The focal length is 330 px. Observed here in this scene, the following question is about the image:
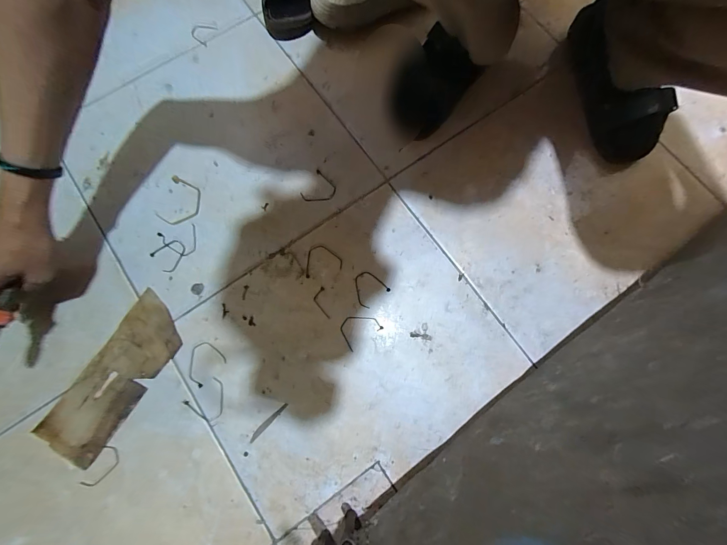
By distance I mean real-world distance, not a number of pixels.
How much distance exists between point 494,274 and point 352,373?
24.8cm

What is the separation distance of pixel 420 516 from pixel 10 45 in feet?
1.878

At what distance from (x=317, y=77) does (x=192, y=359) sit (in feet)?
1.600

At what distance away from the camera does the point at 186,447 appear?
1.413ft

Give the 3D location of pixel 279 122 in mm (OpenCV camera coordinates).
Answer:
(-138, -244, 544)

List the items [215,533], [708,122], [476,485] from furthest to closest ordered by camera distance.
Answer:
[708,122] → [215,533] → [476,485]

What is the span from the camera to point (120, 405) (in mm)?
441

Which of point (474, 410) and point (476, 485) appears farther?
point (474, 410)

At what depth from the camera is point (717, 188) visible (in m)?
0.524

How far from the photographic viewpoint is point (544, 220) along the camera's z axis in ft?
1.660

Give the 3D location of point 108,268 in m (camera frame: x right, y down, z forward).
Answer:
(-0.374, -0.006, 0.490)

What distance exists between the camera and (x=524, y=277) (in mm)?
484

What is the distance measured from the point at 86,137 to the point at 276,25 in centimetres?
36.4

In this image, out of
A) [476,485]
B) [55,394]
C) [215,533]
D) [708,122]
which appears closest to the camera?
[476,485]

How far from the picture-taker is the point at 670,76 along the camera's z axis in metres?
0.393

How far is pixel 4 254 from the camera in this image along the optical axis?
1.203 feet

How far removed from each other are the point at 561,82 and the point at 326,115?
398mm

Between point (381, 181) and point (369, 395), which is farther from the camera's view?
point (381, 181)

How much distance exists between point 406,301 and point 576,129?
1.312ft

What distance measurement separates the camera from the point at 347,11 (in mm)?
538

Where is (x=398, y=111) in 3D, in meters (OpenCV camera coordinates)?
(0.057, -0.263, 0.544)

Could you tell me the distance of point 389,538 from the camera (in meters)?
0.312
